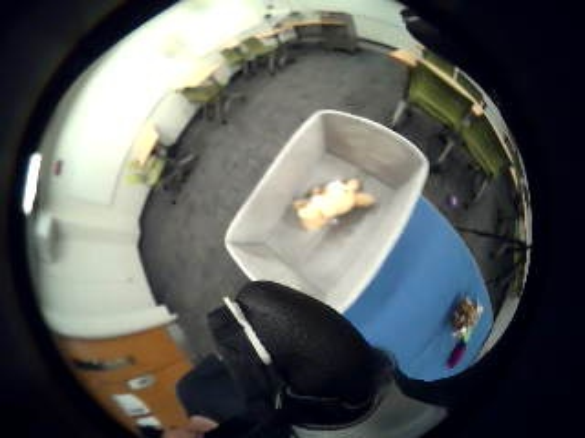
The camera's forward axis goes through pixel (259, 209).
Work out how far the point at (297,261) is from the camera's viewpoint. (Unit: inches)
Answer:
14.5 inches
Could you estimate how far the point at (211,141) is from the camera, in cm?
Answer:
181.5 centimetres
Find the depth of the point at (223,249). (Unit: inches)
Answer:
53.9 inches
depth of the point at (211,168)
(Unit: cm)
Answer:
167.8 centimetres
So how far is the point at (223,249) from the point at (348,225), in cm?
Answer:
125.5 centimetres
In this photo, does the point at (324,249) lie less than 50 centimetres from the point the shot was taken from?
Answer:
yes
